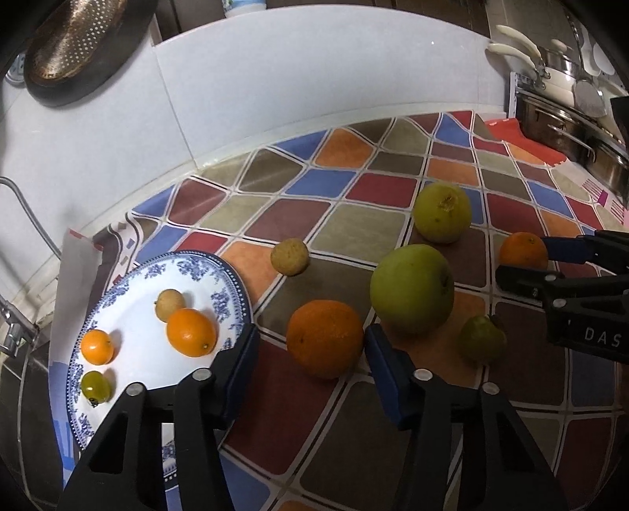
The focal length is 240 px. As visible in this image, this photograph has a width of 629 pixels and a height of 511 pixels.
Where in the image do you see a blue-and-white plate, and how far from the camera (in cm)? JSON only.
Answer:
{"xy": [232, 275], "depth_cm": 17.5}

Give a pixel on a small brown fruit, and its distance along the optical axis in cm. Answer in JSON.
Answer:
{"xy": [290, 256], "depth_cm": 17.0}

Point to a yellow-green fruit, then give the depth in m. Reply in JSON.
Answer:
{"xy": [442, 212], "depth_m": 0.147}

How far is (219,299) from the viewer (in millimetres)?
165

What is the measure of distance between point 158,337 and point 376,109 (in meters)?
0.416

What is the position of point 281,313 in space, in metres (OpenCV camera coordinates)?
(-0.020, 0.031, 0.160)

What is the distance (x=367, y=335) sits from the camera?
112 mm

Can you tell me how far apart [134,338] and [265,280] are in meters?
0.130

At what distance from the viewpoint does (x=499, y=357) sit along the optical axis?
105mm

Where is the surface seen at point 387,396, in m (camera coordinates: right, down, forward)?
(0.028, 0.048, 0.077)

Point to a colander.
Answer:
(75, 43)

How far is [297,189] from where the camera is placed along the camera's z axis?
0.902ft

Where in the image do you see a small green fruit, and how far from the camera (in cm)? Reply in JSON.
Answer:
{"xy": [482, 338], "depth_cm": 9.7}

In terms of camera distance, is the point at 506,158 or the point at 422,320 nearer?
the point at 422,320

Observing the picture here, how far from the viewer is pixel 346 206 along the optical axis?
23.2cm

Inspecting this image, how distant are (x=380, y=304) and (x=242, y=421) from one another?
3.95 inches

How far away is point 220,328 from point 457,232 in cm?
18.0

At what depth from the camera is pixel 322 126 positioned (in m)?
0.306

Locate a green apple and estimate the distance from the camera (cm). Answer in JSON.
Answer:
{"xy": [411, 287], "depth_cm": 10.7}

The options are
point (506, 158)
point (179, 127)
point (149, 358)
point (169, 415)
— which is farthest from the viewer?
point (506, 158)

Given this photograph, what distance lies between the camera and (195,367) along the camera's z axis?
0.136m

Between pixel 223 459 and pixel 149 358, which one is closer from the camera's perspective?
pixel 223 459

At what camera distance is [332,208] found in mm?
234
